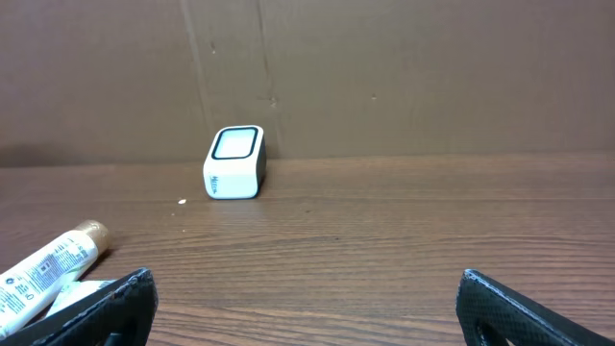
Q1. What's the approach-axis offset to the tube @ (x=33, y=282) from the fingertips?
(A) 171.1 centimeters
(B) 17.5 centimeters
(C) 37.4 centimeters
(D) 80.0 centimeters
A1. B

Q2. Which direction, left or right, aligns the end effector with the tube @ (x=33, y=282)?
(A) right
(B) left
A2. B

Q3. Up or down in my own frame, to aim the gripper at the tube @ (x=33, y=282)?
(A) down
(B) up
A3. A

